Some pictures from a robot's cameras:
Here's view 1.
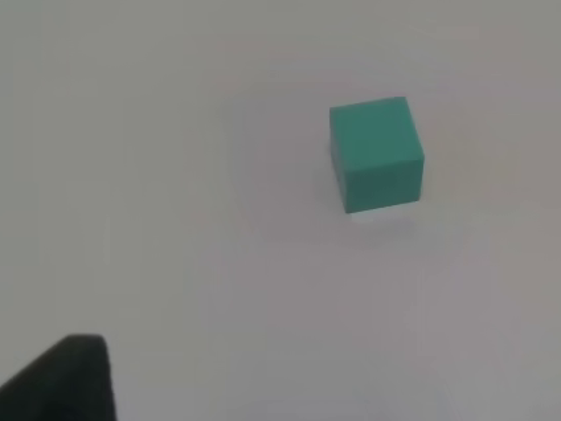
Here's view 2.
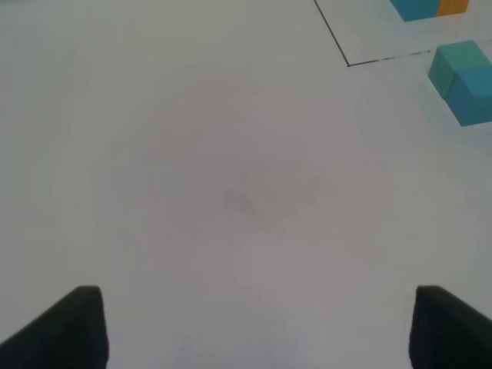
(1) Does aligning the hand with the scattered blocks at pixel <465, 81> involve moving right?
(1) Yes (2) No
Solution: 1
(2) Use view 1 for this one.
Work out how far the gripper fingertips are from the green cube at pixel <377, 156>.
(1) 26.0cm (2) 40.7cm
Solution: 1
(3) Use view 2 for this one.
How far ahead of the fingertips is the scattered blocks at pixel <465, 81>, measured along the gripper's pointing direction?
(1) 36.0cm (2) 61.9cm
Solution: 1
